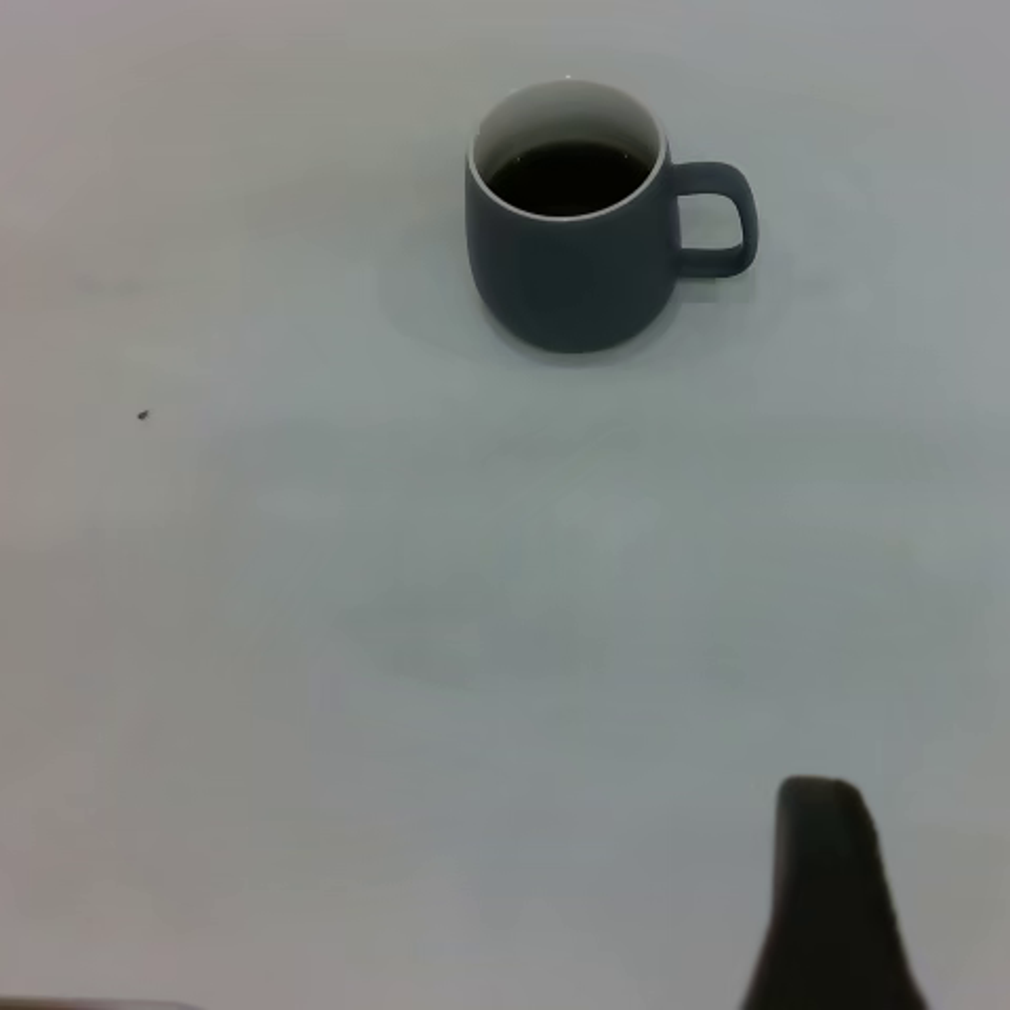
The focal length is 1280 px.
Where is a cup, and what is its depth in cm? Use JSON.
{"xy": [579, 261], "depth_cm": 56.3}
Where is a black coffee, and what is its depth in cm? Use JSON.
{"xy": [556, 179], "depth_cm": 60.0}
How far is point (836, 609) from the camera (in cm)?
58.9
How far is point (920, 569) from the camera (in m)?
0.60
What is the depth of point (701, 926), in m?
0.52
